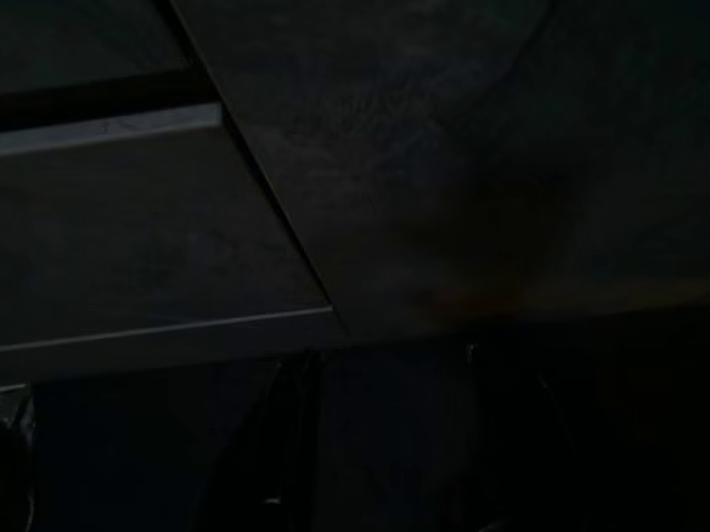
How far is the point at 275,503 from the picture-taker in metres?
0.072

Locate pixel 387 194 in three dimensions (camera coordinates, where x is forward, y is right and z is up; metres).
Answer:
(0.181, 0.012, 0.026)

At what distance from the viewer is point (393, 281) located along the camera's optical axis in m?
0.295

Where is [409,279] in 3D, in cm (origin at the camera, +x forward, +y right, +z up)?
(29.5, 3.3, -0.8)

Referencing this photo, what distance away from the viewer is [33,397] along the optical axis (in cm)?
69.0

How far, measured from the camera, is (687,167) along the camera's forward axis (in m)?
0.178

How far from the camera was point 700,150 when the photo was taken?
0.166m

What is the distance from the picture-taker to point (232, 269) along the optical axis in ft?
0.807

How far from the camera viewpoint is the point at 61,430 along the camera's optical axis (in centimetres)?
66.3

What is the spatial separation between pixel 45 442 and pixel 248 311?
1.658ft

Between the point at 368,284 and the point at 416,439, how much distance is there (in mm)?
351

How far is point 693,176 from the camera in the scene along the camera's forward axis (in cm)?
18.6

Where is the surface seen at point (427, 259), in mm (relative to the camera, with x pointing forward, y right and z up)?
(256, 38, 3)

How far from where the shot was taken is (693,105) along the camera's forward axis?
0.141 m

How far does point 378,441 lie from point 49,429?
1.459 feet

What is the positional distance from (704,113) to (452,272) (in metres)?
0.158
